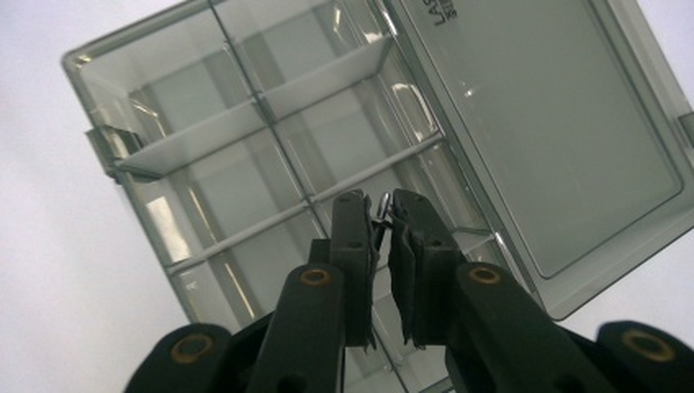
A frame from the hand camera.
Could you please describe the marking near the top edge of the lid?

There is dark printed lettering on it, partly cut off by the edge of the photo.

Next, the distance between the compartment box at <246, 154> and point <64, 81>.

10.1cm

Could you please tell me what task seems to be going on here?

The gripper seems to be holding a small shiny item over an open divided container, perhaps to sort it into a section.

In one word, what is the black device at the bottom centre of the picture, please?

Gripper

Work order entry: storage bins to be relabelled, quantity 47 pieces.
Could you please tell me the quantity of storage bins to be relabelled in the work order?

47 pieces

